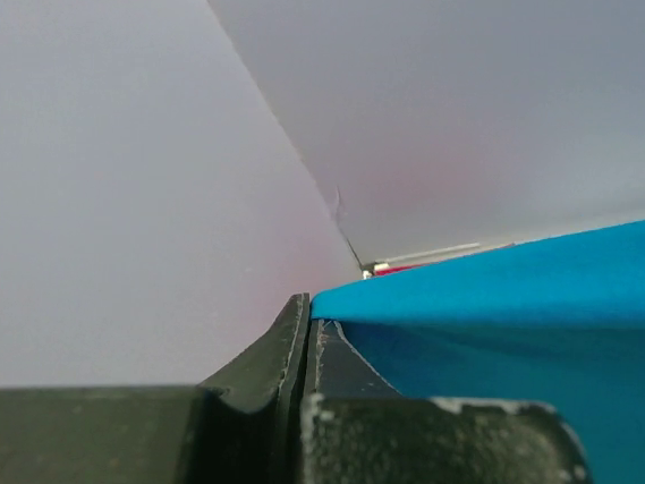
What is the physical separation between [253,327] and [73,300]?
218 mm

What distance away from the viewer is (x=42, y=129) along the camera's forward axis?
0.323 m

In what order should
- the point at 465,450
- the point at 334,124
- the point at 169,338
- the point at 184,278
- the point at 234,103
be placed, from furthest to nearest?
1. the point at 334,124
2. the point at 234,103
3. the point at 184,278
4. the point at 169,338
5. the point at 465,450

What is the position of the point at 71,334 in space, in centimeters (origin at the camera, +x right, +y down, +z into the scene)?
(-17.7, 6.6, 31.2)

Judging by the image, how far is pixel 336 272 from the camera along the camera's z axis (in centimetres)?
73.2

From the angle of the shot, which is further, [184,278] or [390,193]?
[390,193]

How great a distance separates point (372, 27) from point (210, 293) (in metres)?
0.357

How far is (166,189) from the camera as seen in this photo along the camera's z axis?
1.387ft

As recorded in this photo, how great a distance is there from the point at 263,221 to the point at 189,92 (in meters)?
0.171

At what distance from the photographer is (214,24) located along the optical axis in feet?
1.793

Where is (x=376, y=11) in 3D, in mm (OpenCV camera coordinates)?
(62, -263, 515)

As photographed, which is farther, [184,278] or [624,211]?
[624,211]

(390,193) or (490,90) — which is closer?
(490,90)

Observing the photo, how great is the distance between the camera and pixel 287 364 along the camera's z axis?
0.089 metres

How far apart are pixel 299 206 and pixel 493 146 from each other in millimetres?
283

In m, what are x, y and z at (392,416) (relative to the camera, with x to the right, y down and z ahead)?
(0.005, 0.013, 0.033)

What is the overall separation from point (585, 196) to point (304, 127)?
41.7 centimetres

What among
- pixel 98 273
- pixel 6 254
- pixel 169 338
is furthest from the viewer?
pixel 169 338

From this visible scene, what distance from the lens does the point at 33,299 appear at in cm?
29.3

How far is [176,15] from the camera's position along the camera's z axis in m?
0.485

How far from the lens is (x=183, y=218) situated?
0.436 metres

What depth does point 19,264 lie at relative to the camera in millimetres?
290

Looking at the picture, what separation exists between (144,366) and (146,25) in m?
0.324
